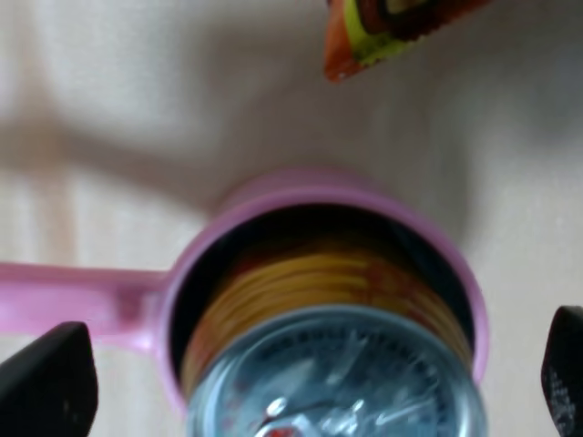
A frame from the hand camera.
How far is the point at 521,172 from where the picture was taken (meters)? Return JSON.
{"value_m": 0.186}
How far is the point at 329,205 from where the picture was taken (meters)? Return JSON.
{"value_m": 0.139}
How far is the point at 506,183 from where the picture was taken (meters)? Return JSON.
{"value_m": 0.187}
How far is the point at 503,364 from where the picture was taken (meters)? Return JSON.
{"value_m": 0.208}
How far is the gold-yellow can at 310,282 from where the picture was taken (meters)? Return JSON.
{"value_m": 0.111}
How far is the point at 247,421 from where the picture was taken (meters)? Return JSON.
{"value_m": 0.110}
